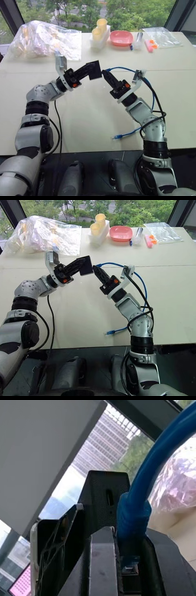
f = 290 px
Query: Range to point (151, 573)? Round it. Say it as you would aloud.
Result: three inches
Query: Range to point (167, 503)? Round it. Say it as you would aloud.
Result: twenty-one inches
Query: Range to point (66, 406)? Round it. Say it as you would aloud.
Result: forty-six inches
